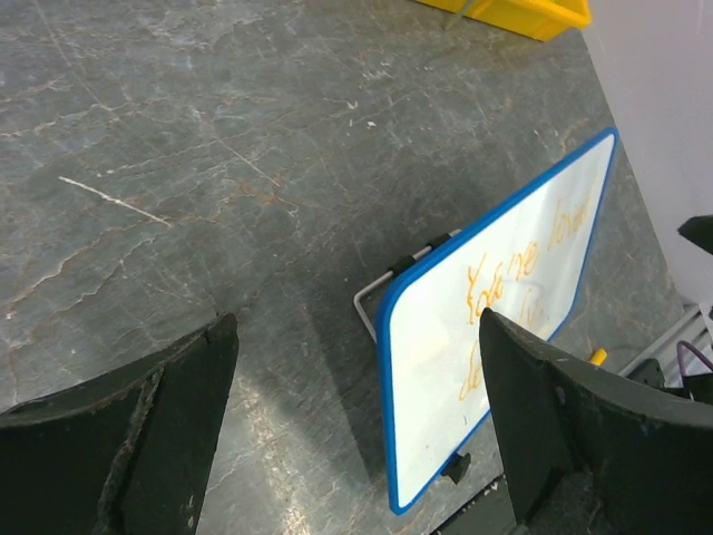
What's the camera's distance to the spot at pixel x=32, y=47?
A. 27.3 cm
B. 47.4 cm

A

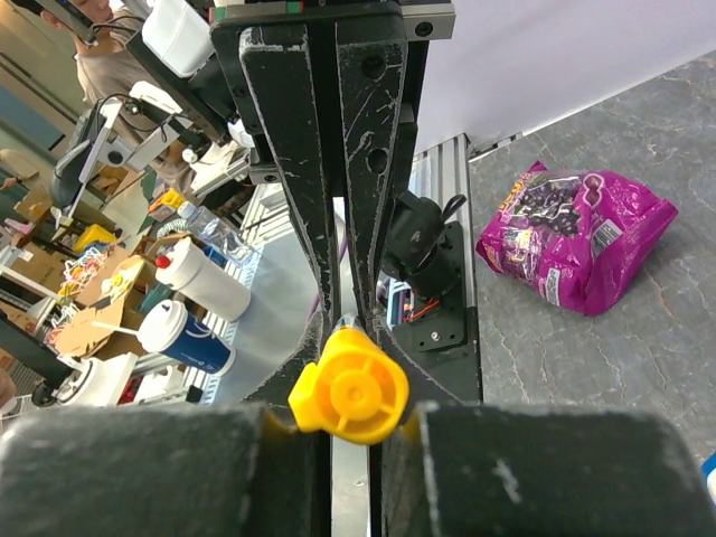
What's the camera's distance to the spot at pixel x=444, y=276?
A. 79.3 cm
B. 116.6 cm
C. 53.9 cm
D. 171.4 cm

C

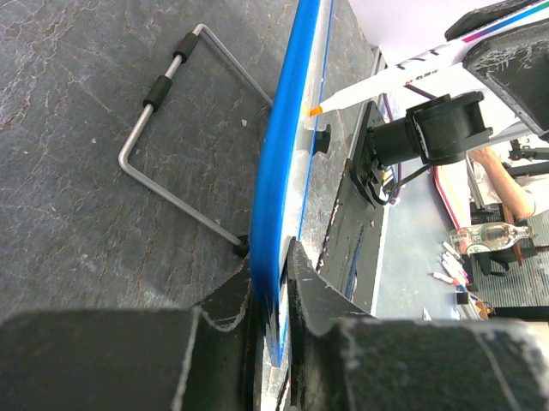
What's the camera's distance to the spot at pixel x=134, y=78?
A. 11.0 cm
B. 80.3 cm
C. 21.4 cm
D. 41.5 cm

C

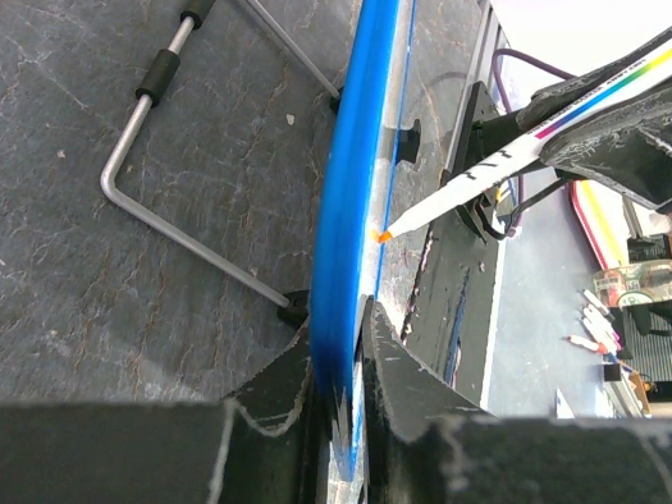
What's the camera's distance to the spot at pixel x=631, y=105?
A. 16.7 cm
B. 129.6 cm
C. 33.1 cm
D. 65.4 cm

A

